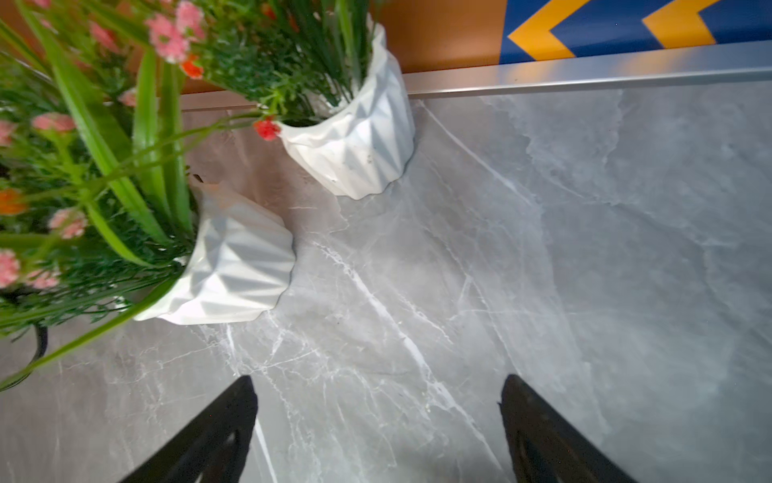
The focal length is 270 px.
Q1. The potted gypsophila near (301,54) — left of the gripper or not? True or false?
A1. true

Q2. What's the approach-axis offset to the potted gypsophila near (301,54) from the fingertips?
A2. Close to 3.1 inches.

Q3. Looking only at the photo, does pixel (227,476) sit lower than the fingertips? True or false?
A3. True.

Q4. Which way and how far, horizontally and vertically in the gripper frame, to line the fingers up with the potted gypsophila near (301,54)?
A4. Shift 1.4 inches to the left and 4.0 inches up.

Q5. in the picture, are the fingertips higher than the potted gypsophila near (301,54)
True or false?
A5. False.

